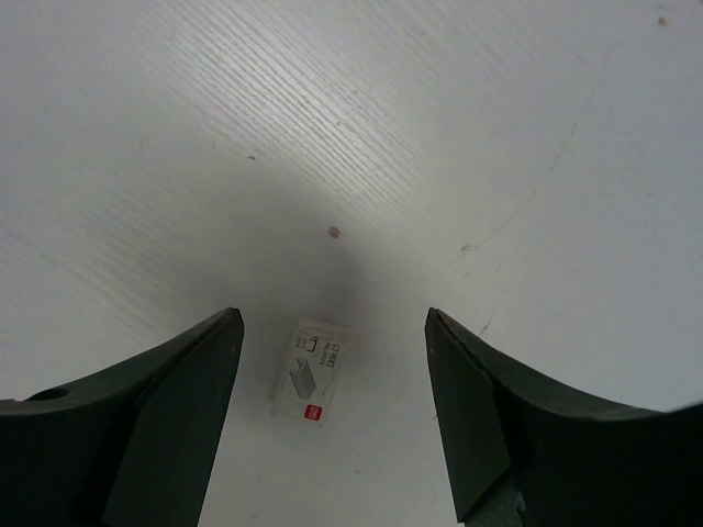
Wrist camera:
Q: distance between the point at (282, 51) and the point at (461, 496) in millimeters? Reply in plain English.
Roughly 197mm in a straight line.
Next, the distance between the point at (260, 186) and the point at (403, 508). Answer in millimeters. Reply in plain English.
They're about 219mm apart.
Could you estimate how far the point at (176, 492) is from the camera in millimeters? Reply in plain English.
96mm or so.
